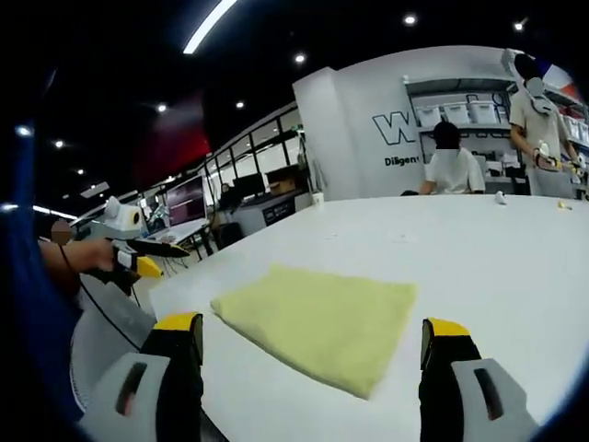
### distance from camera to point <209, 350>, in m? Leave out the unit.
0.26

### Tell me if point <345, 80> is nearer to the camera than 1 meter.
No.

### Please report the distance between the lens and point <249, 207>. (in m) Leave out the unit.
2.55

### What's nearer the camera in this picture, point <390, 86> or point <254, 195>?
point <390, 86>

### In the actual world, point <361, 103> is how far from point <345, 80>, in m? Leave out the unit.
0.48

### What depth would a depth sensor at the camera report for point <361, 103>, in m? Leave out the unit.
2.35

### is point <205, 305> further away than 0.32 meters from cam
Yes.

